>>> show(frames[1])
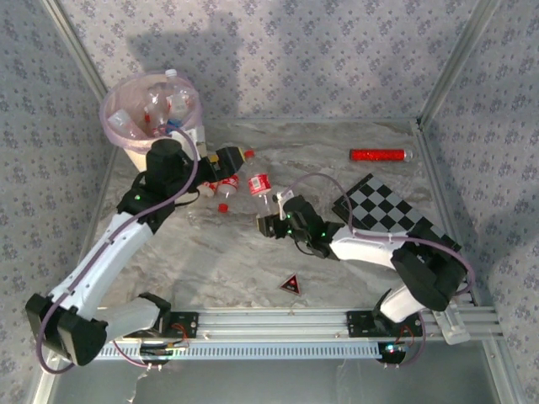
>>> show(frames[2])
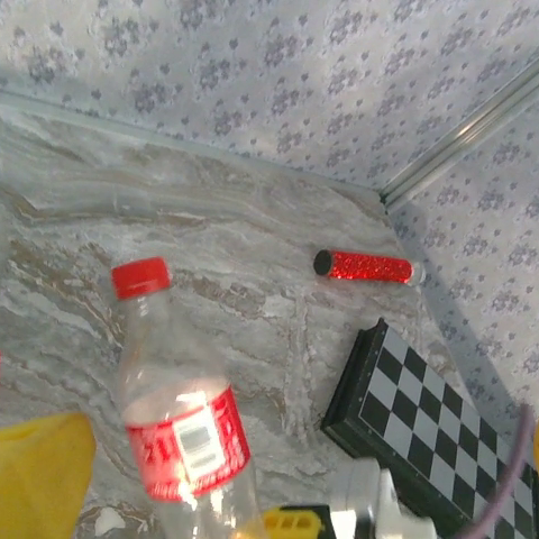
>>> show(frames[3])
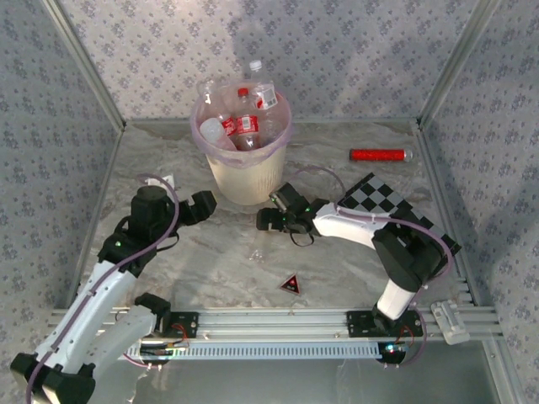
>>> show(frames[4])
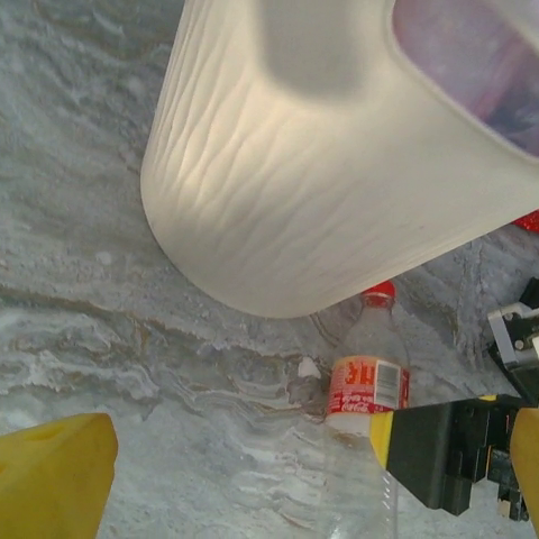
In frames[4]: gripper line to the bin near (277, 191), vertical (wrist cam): 0.012 m up.
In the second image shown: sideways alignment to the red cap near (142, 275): 0.090 m to the left.
